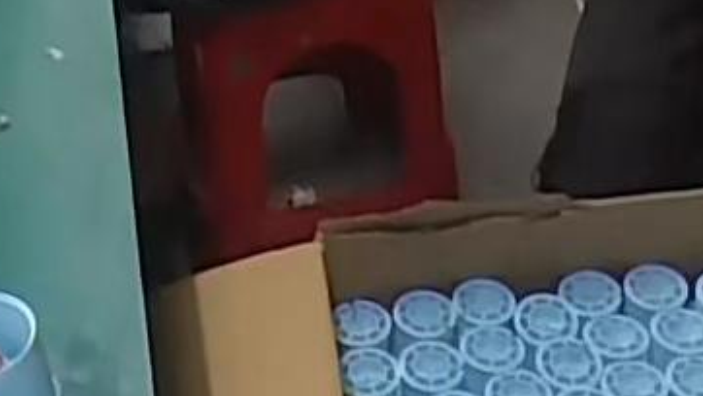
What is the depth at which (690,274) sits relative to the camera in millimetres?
1154

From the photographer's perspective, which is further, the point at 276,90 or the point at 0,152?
the point at 276,90

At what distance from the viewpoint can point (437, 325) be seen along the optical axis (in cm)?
111.2

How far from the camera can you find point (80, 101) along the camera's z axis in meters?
0.748

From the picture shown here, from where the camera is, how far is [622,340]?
3.593 feet

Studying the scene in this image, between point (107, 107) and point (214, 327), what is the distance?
0.313 metres

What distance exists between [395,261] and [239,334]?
0.182 m

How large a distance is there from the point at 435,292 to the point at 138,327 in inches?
22.36

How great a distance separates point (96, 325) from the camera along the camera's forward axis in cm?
58.8

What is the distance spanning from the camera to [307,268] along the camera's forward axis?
1053 mm

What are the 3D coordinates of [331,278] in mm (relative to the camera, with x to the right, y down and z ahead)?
(-19, 74, 1097)

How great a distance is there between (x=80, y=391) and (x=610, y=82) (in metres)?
0.711

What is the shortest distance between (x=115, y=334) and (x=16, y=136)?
18.2 cm

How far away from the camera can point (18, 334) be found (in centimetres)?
53.6

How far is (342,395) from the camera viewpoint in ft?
3.315

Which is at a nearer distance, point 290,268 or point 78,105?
point 78,105

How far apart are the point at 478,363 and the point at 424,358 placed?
4.9 centimetres

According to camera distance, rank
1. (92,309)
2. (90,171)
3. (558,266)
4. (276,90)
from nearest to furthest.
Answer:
1. (92,309)
2. (90,171)
3. (558,266)
4. (276,90)

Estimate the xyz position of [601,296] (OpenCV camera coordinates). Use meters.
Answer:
(0.236, 0.093, 1.143)

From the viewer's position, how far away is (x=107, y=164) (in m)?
0.692

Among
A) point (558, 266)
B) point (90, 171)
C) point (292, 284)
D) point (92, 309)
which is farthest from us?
point (558, 266)

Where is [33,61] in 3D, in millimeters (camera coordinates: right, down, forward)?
(-208, -90, 784)
